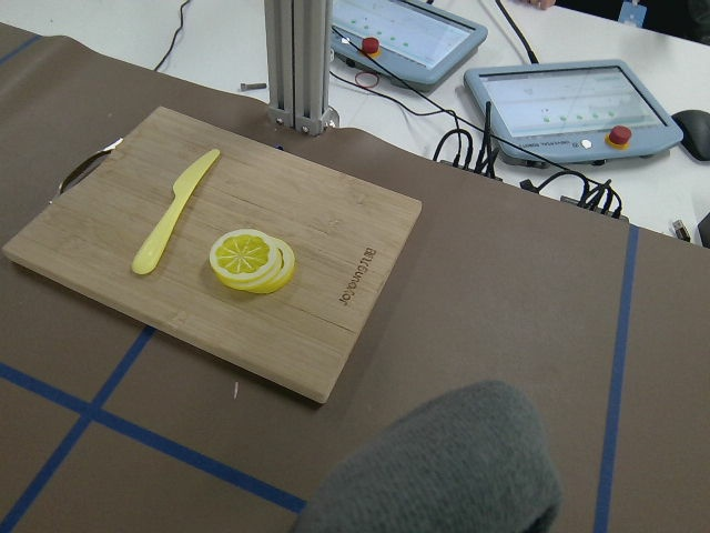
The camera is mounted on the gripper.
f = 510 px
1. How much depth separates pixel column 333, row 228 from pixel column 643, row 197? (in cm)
22.8
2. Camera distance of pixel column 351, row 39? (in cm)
87.8
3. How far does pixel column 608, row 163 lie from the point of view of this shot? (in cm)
77.5
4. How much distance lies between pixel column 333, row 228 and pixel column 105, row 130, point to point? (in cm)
30.3
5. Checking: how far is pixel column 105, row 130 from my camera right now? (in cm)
59.3
